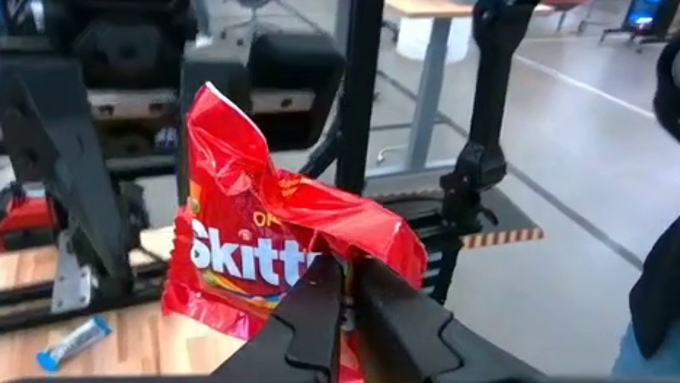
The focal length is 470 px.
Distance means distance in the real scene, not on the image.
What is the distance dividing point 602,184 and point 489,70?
2521 millimetres

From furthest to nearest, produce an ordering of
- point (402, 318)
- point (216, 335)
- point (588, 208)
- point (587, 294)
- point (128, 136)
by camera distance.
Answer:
point (588, 208), point (587, 294), point (216, 335), point (128, 136), point (402, 318)

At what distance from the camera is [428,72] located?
247.0 cm

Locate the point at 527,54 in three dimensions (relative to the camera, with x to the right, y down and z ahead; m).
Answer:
(1.949, -1.430, 5.072)

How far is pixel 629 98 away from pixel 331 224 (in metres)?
4.89

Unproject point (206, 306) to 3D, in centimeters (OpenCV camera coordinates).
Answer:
(-3.6, 3.1, 12.5)

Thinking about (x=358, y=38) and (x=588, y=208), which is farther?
(x=588, y=208)

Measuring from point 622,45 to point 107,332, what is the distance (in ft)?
20.25

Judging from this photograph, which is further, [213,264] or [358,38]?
[358,38]

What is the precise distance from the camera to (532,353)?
1.77 metres

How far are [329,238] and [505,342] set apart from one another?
189.9 centimetres

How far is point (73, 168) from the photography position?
0.489ft

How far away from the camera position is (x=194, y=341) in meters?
0.63

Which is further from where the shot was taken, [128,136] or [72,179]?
[128,136]

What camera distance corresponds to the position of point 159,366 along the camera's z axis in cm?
58.7

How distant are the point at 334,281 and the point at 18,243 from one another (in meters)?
1.90

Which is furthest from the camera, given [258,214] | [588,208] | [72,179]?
[588,208]

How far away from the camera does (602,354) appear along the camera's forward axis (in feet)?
5.90

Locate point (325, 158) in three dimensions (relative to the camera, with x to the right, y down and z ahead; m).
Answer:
(-0.022, -0.048, 0.683)

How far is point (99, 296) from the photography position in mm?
652

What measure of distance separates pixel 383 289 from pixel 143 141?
160mm

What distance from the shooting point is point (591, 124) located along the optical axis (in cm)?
369.3

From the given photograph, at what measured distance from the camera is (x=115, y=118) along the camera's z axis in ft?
0.62
